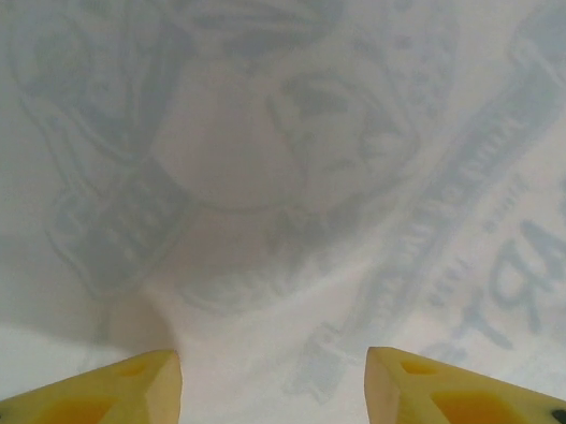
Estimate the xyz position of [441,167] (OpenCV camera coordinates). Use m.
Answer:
(0.047, -0.013, 0.127)

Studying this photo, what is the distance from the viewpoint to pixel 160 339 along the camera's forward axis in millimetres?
121

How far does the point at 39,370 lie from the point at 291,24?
0.383 feet

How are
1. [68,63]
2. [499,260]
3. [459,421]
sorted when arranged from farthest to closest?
[499,260] > [68,63] > [459,421]

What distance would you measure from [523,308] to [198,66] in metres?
0.134

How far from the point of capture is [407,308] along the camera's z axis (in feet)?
0.452

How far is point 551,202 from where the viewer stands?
140 mm

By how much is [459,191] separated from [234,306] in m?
0.076

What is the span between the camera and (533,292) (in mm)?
148

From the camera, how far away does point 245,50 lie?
10.6 centimetres

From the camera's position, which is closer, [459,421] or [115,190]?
[459,421]

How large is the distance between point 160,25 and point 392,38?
6.0 cm

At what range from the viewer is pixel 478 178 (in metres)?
0.131

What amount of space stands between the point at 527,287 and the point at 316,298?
2.99 inches

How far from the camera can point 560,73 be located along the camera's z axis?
0.420 feet

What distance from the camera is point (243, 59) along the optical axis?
0.106 metres

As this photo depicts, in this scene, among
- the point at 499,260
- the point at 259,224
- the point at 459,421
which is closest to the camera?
the point at 459,421

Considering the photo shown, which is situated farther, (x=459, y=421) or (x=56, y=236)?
(x=56, y=236)

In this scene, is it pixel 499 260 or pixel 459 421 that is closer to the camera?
pixel 459 421

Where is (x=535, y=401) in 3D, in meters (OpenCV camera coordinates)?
(0.040, 0.030, 0.067)

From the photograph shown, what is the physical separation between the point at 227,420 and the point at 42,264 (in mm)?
74

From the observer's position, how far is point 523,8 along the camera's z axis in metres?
0.120

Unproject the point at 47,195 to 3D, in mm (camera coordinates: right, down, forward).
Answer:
(-60, -4, 104)
